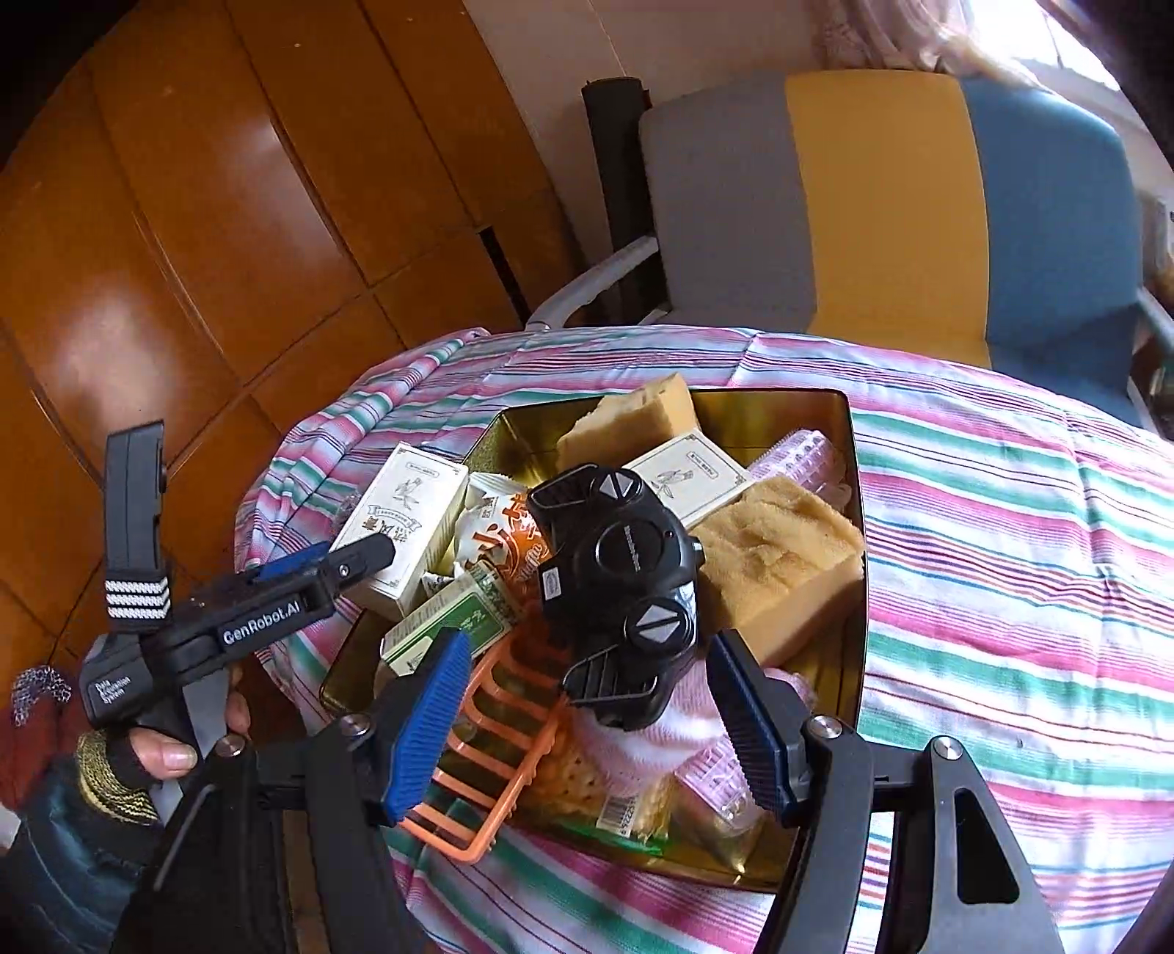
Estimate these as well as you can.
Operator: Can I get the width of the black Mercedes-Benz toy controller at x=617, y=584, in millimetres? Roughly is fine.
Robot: 54 mm.
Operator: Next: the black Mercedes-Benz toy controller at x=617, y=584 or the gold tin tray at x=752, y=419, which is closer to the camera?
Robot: The black Mercedes-Benz toy controller.
